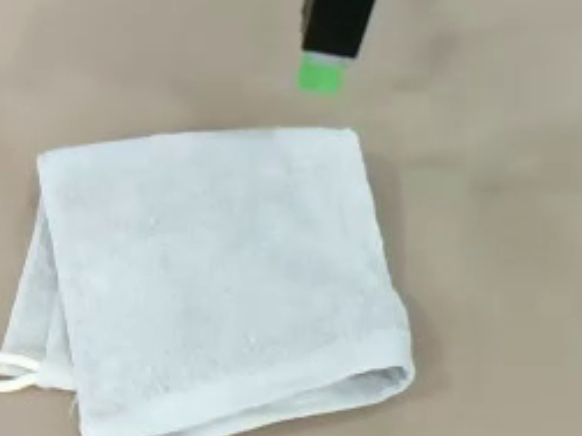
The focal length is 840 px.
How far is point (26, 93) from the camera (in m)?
0.537
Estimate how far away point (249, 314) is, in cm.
47.0
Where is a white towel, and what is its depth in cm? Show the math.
Location: (207, 291)
Edge pixels: (13, 314), (383, 261)
Apparent size = sqrt((383 - 13)**2 + (314 - 261)**2) = 374 px
Real size ~ 21.8 cm
Distance from the camera = focal length * real size / apparent size = 840 * 21.8 / 374 = 49.0 cm
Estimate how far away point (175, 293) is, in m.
0.468
